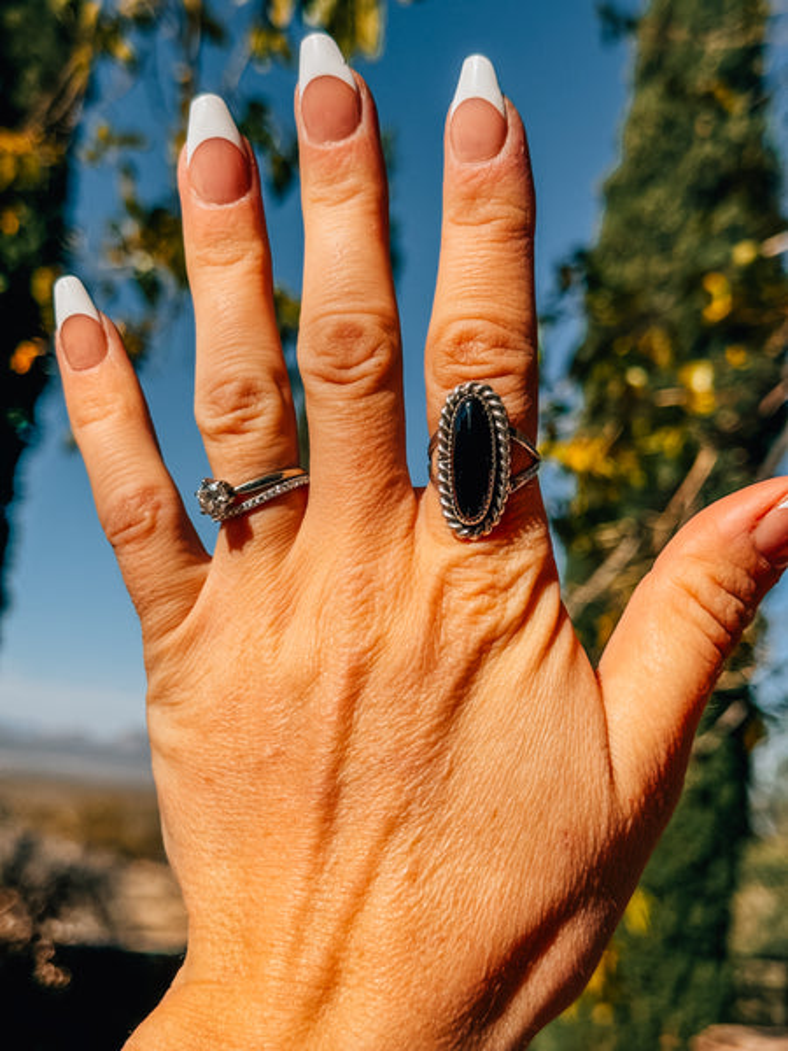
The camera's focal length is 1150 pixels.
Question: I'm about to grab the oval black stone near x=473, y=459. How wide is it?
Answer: Approximately 0.008 m

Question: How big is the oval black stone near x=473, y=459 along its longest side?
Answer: Approximately 0.022 m

